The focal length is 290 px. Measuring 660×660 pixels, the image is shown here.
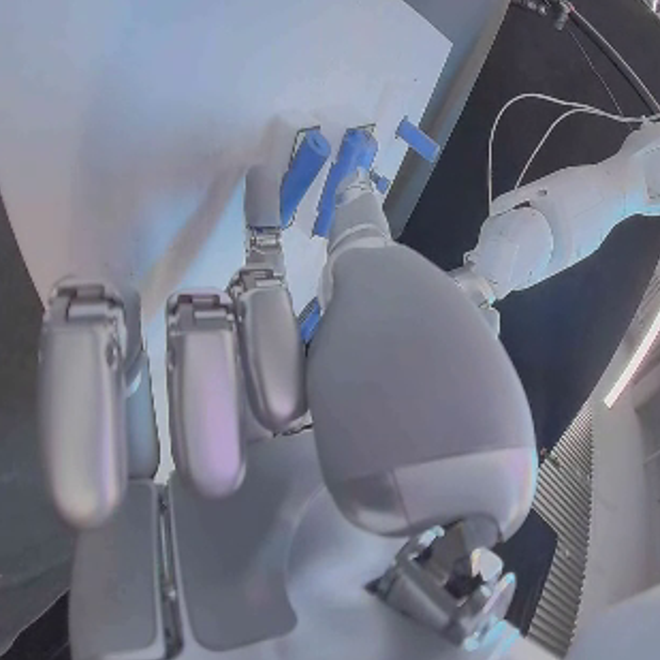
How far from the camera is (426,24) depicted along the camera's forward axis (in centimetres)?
17.7

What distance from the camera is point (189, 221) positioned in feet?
0.373

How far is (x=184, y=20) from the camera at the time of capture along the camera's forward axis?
0.191ft

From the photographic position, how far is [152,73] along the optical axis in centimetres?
6.2

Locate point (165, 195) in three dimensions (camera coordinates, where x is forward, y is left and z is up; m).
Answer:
(0.095, 0.064, 0.040)

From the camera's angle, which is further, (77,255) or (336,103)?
(336,103)

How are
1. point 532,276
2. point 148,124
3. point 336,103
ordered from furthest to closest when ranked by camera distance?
point 532,276, point 336,103, point 148,124

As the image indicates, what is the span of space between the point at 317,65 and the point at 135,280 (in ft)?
0.392

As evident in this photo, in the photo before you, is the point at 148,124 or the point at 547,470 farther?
the point at 547,470

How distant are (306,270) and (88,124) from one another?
229 millimetres

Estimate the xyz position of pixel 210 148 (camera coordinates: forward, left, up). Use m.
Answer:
(0.099, 0.048, 0.057)

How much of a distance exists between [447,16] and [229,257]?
28.2cm

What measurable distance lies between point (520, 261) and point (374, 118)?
27.2 centimetres

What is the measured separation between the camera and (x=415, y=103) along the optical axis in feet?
0.839

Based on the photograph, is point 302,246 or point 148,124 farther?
point 302,246

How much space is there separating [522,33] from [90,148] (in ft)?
2.777

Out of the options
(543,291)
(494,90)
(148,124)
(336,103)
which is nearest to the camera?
(148,124)

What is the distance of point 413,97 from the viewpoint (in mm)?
243

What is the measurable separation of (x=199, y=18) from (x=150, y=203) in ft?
0.187

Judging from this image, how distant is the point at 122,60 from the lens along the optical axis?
0.170 feet

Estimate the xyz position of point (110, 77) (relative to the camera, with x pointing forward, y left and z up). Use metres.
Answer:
(0.052, 0.062, 0.053)

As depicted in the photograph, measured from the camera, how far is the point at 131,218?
0.287 feet

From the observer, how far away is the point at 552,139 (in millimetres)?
538
